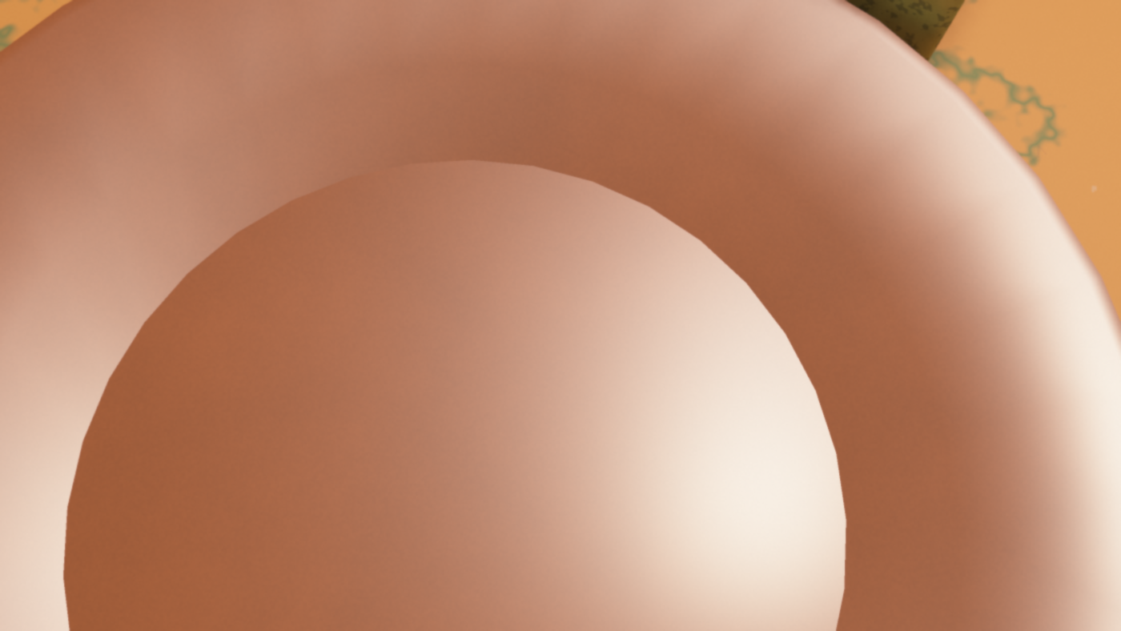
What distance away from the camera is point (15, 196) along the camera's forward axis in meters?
0.22

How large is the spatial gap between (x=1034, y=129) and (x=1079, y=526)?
0.289 feet

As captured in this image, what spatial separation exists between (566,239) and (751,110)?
4.5 centimetres

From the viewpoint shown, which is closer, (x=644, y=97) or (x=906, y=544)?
(x=906, y=544)

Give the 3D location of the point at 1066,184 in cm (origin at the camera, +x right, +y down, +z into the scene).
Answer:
(10.5, -2.7, 24.0)

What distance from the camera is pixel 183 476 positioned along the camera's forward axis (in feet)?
0.71

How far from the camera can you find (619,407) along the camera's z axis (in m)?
0.22

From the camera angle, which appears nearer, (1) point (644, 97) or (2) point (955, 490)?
(2) point (955, 490)

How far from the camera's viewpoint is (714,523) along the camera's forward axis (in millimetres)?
214

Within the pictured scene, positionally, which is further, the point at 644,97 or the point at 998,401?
the point at 644,97

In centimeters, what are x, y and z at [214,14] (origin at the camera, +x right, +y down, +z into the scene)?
(-7.0, -6.0, 23.2)

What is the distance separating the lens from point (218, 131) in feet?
0.76

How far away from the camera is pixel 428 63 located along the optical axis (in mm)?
236

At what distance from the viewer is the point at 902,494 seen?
0.21 metres

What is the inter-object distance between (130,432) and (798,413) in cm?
12.7

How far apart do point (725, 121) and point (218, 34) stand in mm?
103

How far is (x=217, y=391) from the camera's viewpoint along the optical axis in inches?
8.69

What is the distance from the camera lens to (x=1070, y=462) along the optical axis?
0.20 metres

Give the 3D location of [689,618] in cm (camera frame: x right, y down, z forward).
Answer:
(2.3, 5.5, 20.8)

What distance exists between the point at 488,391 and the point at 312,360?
0.04 meters

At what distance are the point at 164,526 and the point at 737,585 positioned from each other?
0.347 feet
